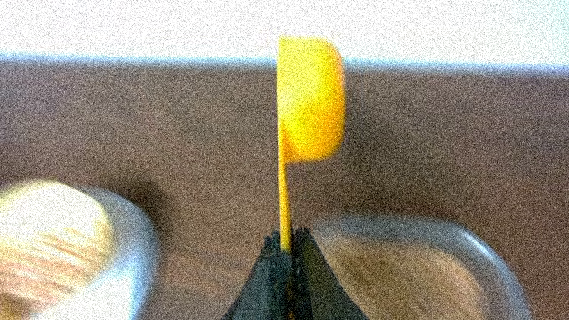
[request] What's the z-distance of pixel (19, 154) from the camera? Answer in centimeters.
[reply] 42.6 cm.
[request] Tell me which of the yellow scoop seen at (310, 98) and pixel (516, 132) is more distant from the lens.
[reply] Pixel (516, 132).
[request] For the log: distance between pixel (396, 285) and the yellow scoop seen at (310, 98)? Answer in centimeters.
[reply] 20.3 cm.
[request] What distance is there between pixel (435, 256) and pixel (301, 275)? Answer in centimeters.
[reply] 23.5 cm.
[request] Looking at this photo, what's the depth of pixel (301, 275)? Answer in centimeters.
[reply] 7.0 cm.
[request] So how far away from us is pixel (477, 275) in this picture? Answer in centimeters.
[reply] 24.1 cm.
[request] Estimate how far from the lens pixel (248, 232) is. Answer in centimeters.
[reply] 33.1 cm.
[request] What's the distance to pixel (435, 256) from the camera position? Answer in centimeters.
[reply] 25.5 cm.
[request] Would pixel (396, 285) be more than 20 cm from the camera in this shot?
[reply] Yes.
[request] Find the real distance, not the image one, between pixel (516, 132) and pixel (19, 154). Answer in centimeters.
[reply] 71.1 cm.
